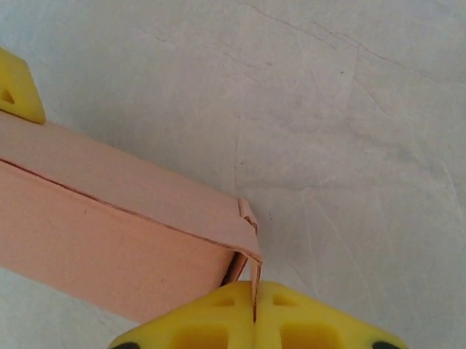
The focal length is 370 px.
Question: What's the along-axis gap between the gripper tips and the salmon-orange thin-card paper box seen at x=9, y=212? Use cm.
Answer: 1.4 centimeters ahead.

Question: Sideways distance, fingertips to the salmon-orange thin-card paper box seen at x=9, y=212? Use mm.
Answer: Best guess: 65 millimeters to the left.

